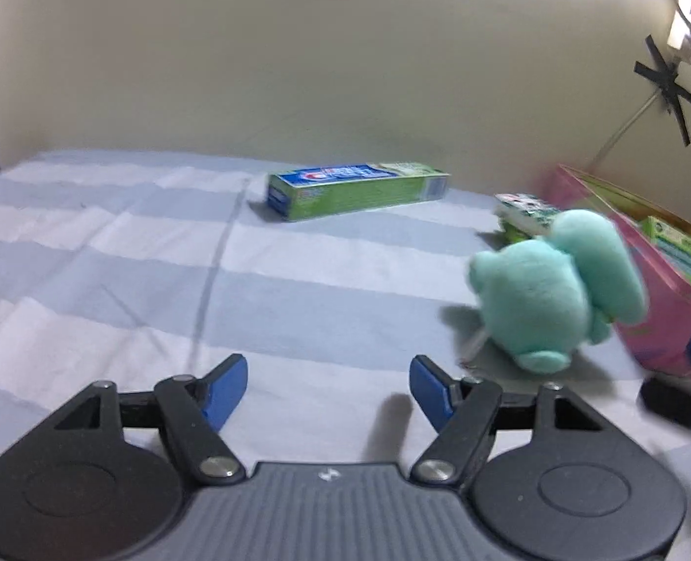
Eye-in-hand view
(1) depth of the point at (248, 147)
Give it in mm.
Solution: 394 mm
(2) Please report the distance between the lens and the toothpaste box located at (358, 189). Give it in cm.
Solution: 30.3 cm
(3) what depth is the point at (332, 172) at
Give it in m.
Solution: 0.307 m
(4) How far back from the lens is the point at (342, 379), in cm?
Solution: 16.2 cm
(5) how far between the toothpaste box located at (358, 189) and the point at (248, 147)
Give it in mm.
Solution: 171 mm
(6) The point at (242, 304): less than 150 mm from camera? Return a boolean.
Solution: false
